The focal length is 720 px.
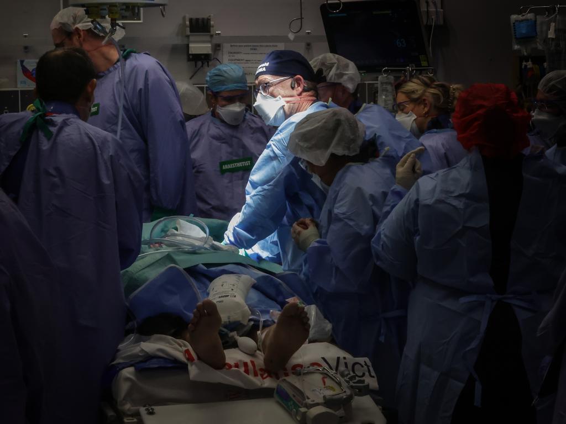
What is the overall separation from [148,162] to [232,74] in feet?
3.01

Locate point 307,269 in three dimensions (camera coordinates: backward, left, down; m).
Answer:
(-3.12, -0.10, 0.25)

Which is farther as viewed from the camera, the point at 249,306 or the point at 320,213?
the point at 320,213

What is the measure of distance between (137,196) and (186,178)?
3.79 ft

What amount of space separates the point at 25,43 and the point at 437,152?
337 centimetres

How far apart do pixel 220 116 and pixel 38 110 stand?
2089 millimetres

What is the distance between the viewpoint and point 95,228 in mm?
2355

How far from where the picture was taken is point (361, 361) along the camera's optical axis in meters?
2.25

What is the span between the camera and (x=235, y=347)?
7.82ft

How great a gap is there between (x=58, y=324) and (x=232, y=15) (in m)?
3.85

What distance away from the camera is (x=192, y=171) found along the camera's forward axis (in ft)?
12.7

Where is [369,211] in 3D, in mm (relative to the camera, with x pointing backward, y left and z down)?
(-2793, -334, -1)

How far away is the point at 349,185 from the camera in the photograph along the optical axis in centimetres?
283

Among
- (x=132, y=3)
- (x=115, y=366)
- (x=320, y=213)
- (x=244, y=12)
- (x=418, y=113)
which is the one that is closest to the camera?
(x=115, y=366)

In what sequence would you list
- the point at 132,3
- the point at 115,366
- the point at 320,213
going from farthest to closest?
1. the point at 320,213
2. the point at 132,3
3. the point at 115,366

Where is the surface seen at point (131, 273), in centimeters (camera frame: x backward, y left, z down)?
(-275, 58, 23)

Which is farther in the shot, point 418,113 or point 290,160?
point 418,113

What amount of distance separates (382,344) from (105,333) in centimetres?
115

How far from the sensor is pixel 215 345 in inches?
81.7

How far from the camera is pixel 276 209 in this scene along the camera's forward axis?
3453mm

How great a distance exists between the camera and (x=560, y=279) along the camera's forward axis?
74.9 inches

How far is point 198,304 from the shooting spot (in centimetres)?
207

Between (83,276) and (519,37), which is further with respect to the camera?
(519,37)
